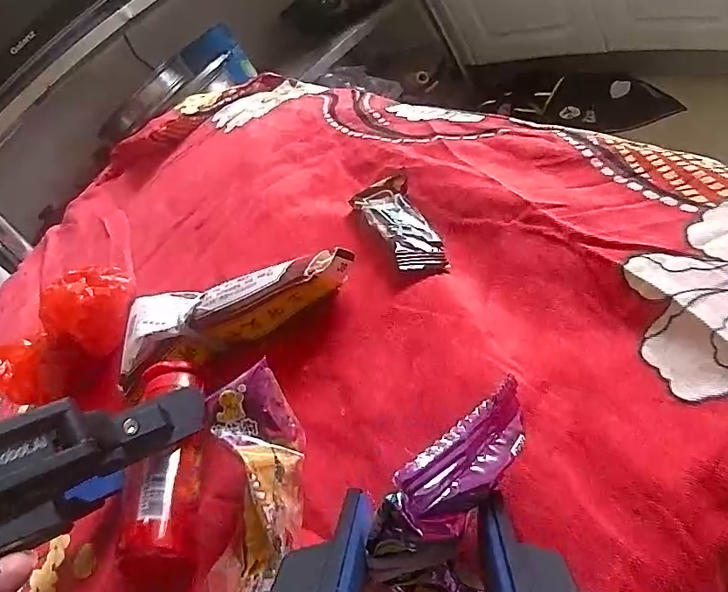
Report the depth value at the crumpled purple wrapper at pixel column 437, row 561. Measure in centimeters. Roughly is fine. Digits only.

10

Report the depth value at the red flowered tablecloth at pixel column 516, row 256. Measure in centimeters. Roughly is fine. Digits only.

19

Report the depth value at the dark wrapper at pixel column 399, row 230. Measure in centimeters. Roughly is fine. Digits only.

22

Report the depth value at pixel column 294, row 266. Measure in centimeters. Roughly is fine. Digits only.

21

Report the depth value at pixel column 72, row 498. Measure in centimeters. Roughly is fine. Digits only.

19

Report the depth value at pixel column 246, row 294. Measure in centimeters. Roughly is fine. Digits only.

22

